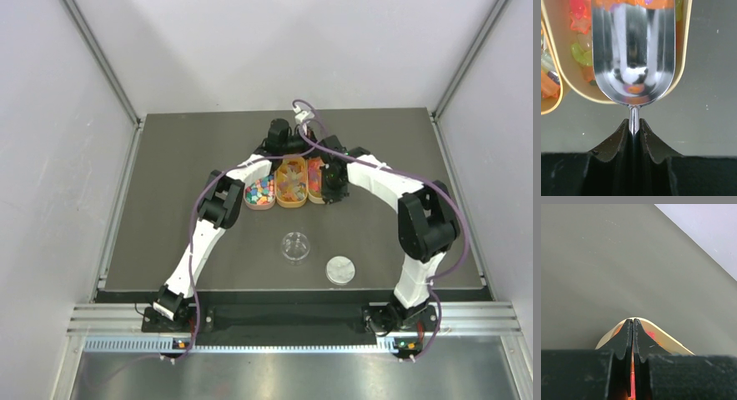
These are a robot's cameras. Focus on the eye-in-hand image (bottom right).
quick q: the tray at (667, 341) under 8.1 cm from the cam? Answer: No.
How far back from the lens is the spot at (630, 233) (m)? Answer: 0.305 m.
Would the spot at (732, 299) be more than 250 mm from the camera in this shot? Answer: Yes.
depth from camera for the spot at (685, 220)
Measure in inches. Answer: Approximately 19.1 in.
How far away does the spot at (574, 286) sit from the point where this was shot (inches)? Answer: Maybe 7.3 in.
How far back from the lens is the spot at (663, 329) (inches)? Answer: 9.5 in.
